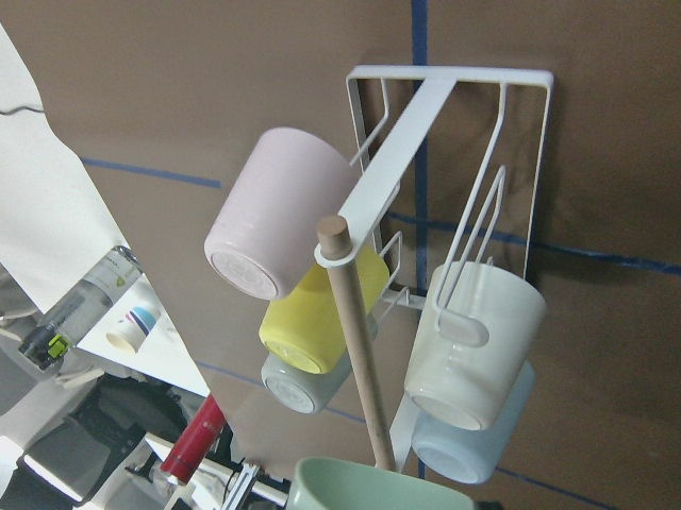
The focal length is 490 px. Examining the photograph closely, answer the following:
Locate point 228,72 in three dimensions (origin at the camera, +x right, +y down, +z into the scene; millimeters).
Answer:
(-90, -148, 395)

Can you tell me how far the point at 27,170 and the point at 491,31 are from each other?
33.06 inches

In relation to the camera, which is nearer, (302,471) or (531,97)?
(302,471)

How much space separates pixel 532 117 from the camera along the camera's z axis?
32.0 centimetres

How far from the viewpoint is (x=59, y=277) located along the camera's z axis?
1123 mm

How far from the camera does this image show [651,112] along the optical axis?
288 mm

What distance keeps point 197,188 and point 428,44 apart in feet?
0.963

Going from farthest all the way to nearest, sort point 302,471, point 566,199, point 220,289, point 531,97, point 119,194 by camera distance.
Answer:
1. point 220,289
2. point 119,194
3. point 566,199
4. point 531,97
5. point 302,471

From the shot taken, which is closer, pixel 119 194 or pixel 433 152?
pixel 433 152

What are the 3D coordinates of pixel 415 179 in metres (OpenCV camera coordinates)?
(0.059, -0.063, 0.393)

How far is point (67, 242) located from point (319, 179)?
2.821 ft

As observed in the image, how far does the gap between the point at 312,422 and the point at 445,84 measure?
0.652 metres

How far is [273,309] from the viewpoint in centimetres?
34.1

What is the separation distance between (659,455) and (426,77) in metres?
0.465

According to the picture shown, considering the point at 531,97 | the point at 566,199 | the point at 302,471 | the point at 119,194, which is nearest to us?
the point at 302,471

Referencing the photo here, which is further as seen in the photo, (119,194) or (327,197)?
(119,194)

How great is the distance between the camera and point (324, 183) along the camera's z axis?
0.302m

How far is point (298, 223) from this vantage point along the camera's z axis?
290 millimetres

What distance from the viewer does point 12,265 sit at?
3.912 ft

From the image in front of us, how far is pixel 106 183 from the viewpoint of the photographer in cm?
57.4

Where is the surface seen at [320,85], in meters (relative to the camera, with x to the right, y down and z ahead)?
(-0.015, -0.128, 0.368)

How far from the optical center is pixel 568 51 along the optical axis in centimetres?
28.5

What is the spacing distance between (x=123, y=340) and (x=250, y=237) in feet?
2.613
